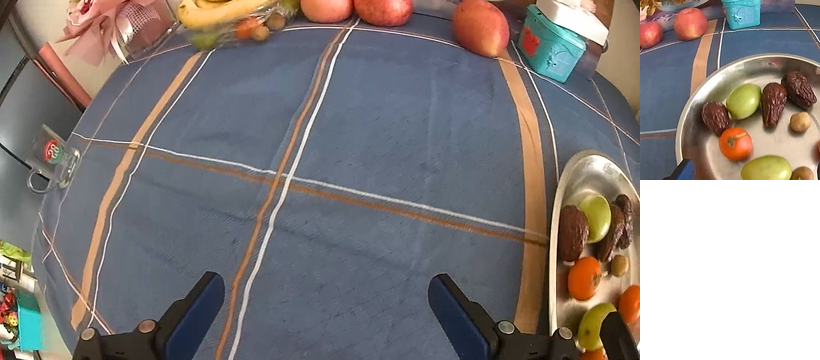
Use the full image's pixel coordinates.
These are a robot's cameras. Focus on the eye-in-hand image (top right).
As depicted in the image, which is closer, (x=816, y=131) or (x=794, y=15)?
(x=816, y=131)

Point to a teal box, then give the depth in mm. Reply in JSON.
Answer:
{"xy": [741, 9], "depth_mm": 300}

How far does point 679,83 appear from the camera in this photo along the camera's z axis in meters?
0.255

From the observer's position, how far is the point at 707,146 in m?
0.181

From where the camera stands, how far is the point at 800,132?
0.569 feet

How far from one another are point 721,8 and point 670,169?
1.218 ft

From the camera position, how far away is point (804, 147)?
16.1 centimetres

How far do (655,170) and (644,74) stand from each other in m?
0.200

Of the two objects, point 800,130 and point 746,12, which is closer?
point 800,130

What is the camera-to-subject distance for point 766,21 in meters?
0.347

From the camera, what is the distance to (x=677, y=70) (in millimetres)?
274

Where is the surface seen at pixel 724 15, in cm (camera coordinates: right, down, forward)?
(-2.1, -19.7, 38.6)

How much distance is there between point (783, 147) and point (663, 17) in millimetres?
428

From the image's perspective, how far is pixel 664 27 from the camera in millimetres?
402

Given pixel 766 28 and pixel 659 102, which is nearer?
pixel 659 102

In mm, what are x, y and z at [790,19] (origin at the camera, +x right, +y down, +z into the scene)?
(139, -180, 344)

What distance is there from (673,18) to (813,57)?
36.1 cm

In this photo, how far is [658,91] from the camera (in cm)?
25.7
